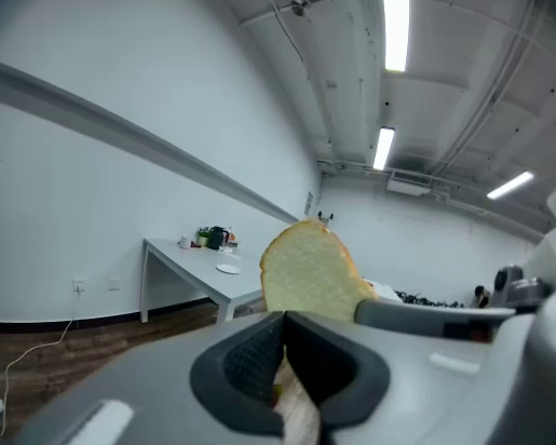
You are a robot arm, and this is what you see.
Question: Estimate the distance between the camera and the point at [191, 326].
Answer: 1.24 metres

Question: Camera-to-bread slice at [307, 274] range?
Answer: 0.15 metres

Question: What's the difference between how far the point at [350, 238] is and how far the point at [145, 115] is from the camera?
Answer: 3.14 metres

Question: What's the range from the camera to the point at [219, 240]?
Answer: 1.44 metres

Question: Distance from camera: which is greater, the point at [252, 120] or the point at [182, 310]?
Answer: The point at [252, 120]

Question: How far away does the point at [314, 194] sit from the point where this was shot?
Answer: 4.10 metres

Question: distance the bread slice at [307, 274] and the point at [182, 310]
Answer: 1.84 metres

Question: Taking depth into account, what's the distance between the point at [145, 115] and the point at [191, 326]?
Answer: 1.72 metres

